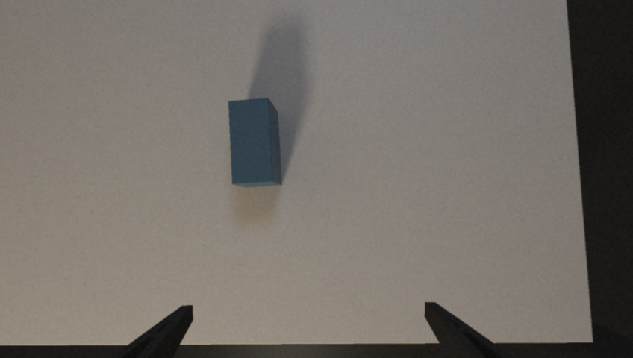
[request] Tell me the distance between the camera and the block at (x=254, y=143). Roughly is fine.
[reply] 17 inches
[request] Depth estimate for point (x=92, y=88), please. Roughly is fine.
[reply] 21 inches
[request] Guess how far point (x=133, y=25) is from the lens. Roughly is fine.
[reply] 21 inches
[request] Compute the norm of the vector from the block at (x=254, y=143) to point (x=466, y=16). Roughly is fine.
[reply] 12 inches
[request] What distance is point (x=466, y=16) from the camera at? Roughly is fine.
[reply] 20 inches
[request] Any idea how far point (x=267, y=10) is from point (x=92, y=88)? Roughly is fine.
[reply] 10 inches
